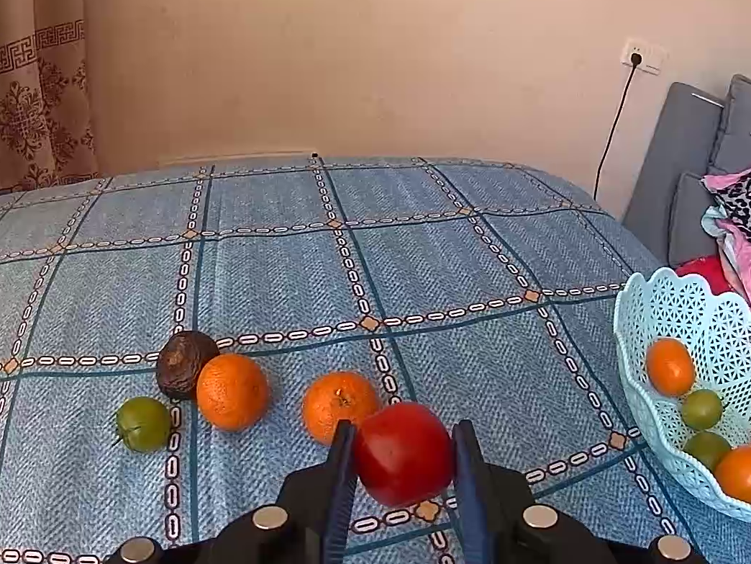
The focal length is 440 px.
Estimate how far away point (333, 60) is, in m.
0.928
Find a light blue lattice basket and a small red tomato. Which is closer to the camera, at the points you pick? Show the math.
Light blue lattice basket: at (739, 356), depth ≈ 28.8 cm
Small red tomato: at (404, 451), depth ≈ 11.0 cm
Comparison: 11.0 < 28.8
Closer to the camera: small red tomato
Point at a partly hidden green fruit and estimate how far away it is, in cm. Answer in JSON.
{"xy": [708, 448], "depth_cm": 20.7}
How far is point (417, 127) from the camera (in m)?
1.111
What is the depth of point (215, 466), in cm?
20.5
